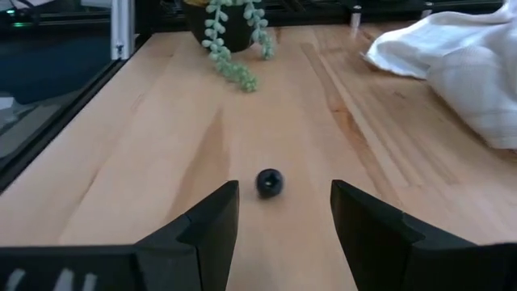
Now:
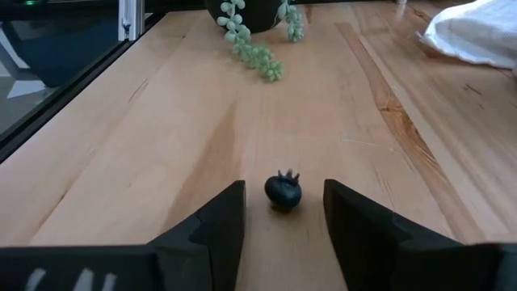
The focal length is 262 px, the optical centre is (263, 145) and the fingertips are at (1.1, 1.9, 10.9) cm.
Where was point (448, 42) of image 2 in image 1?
[386, 59]
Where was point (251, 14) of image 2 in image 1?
[230, 37]
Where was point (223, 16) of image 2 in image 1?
[207, 39]
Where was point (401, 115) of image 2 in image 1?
[346, 114]
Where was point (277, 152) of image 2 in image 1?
[256, 148]
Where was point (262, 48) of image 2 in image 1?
[241, 65]
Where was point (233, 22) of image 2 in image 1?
[215, 44]
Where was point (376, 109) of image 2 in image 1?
[329, 111]
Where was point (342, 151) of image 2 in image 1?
[304, 144]
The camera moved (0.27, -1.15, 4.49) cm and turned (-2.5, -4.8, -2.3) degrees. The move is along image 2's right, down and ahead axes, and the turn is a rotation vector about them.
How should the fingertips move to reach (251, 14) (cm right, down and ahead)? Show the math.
In image 1: (230, 37)
Lens distortion: small
With the camera's turn undone = (230, 37) rotated by (2.5, 4.8, 2.3) degrees = (256, 23)
Disparity in y = 23 - 14 = 9 px, too small to triangulate
Estimated depth: about 24.5 cm
Right of the camera: about -1.2 cm
Down from the camera: about -12.4 cm
From the fingertips = (right, down, depth) - fingertips = (-1.2, -12.4, 24.5) - (1.1, 1.9, 10.9) = (-2.3, -14.3, 13.6) cm
Would the fingertips close on that exact spot? no
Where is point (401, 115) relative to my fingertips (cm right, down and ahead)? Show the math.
In image 1: (346, 114)
Lens distortion: small
With the camera's turn undone = (346, 114) rotated by (2.5, 4.8, 2.3) degrees = (373, 105)
Disparity in x = 373 - 401 = -28 px
Pixels from centre = 373 - 263 = 110 px
Depth = (focal length * move right - pixels from centre * move ahead) / disparity = (262 * 0.27 - 110 * 4.49) / (-28) = (70.74 - 493.9) / (-28) = -423.16 / (-28) = 15.1 cm
Right of the camera = (x - centre x) * depth / focal length = (401 - 263) * 15.1 / 262 = 8.0 cm
Down from the camera = (y - centre y) * depth / focal length = (115 - 145) * 15.1 / 262 = -1.7 cm
From the fingertips = (right, down, depth) - fingertips = (8.0, -1.7, 15.1) - (1.1, 1.9, 10.9) = (6.9, -3.6, 4.2) cm
Would the fingertips close on that exact spot? no
